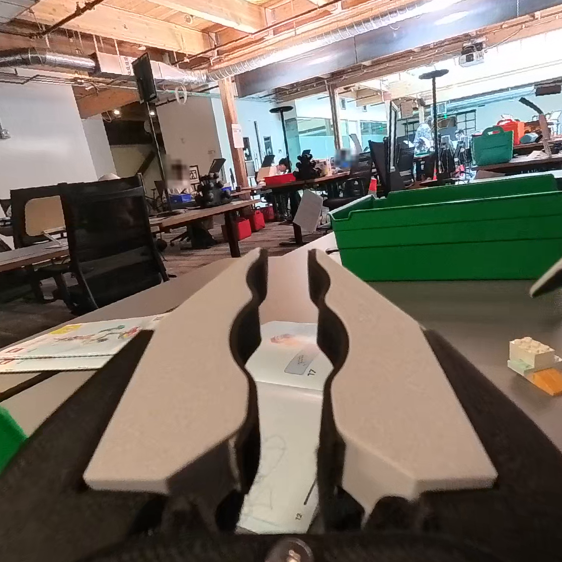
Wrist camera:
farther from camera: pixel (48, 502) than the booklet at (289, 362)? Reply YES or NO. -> NO.
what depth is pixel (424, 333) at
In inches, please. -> 3.7
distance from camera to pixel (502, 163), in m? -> 3.549
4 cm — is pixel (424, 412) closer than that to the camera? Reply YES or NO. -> NO.
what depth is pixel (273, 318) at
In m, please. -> 0.482
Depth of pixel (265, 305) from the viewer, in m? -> 0.539
